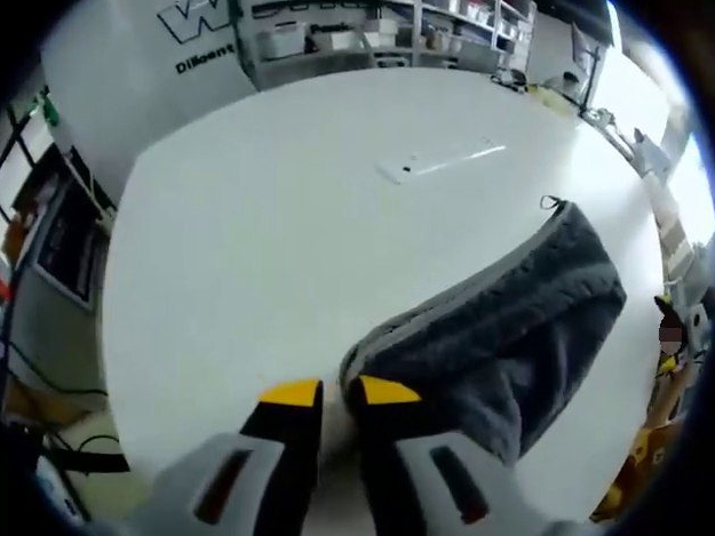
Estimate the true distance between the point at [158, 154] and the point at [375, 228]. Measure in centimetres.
61.9

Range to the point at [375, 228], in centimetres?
25.5

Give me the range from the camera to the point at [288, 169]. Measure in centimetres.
31.5

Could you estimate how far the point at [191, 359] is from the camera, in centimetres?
17.8

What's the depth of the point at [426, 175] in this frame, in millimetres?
306

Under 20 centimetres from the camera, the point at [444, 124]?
Nope

